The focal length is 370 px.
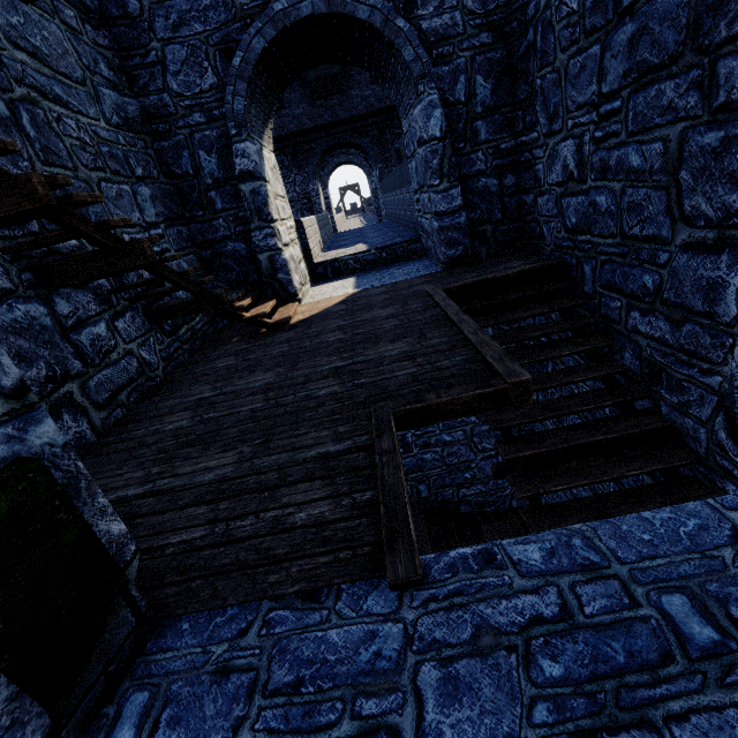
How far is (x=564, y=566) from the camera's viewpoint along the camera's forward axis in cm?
151

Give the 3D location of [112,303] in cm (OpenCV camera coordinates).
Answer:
(-301, -76, 433)

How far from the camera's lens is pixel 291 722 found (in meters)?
1.25

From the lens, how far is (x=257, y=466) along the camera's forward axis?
260cm

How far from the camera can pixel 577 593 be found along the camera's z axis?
1.41 meters

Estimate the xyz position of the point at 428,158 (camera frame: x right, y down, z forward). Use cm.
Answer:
(100, -353, 620)

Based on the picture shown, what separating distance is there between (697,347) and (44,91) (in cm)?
736

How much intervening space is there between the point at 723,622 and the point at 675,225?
12.2 ft

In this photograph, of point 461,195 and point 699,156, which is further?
point 461,195

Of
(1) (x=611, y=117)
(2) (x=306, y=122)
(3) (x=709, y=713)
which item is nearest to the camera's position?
(3) (x=709, y=713)

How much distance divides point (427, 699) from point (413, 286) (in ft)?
19.0

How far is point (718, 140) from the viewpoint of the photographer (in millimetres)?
2990

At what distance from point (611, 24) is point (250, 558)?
228 inches

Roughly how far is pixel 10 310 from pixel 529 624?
426 centimetres

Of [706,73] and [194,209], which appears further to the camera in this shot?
[194,209]

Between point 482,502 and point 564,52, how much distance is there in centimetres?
889

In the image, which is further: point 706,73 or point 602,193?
point 602,193

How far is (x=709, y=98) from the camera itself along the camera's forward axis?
2988 mm

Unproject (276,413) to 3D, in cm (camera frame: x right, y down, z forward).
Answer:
(-82, 39, 327)

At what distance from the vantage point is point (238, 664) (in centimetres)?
146

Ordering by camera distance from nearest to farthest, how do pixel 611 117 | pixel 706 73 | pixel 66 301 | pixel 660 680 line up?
pixel 660 680 < pixel 706 73 < pixel 66 301 < pixel 611 117

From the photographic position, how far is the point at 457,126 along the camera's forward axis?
6156 mm

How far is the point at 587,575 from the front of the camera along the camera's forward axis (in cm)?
146
